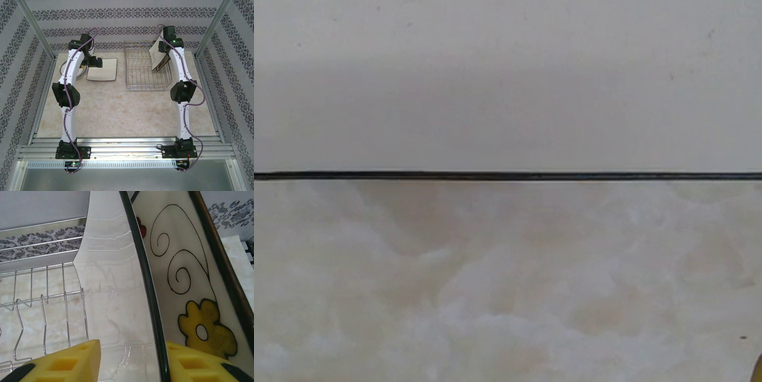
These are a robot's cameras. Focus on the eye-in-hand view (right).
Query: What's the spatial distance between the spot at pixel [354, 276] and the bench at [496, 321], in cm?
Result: Approximately 7 cm
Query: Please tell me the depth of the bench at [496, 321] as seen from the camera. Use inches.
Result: Approximately 11 in
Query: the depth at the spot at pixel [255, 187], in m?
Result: Approximately 0.25 m
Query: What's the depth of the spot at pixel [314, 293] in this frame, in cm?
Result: Approximately 26 cm
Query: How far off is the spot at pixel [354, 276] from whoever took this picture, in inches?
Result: Approximately 10 in
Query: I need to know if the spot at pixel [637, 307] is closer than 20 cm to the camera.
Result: No
